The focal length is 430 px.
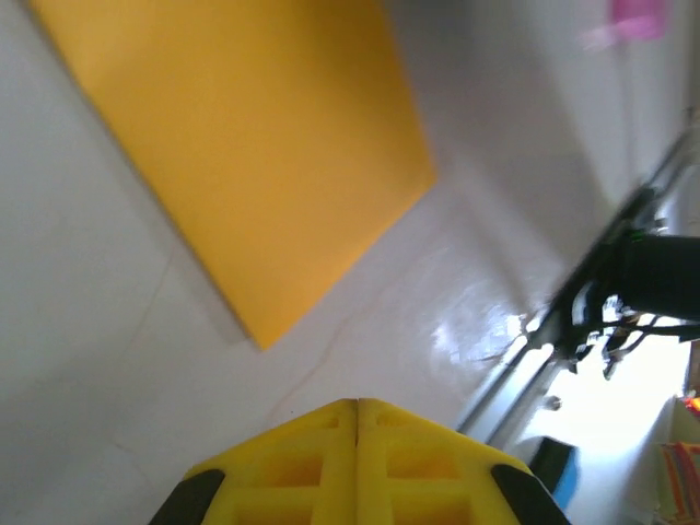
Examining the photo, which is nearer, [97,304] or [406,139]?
[97,304]

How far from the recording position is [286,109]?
124mm

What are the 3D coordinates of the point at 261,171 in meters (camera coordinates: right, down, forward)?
(-0.025, -0.026, 0.122)

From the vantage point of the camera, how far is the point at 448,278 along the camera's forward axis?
193 mm

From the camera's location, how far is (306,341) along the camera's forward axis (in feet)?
0.463

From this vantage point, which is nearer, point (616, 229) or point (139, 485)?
point (139, 485)

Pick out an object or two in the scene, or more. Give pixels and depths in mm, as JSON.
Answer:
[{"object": "paper", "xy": [253, 143], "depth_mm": 119}]

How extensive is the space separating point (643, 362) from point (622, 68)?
321 millimetres

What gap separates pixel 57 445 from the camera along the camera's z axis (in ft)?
0.314

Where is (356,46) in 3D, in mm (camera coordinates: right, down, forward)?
(2, -70, 139)

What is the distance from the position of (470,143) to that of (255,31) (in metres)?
0.110

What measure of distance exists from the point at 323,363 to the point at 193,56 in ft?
0.327

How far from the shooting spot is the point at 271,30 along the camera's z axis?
11.8cm

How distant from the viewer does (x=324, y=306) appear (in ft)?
0.474

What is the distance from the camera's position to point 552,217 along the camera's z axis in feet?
0.854

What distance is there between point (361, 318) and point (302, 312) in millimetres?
28

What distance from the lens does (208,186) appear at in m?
0.112

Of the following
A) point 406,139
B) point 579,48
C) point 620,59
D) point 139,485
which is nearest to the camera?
point 139,485
